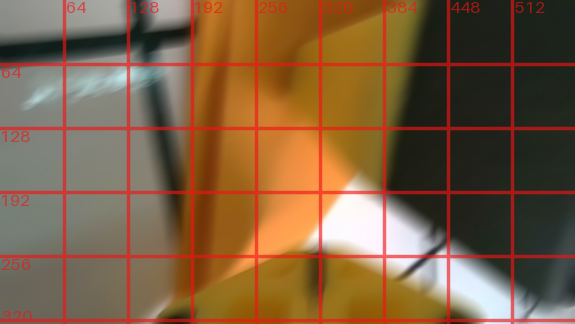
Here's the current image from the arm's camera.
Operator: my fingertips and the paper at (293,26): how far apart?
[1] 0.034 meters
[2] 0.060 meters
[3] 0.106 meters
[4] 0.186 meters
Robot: 2
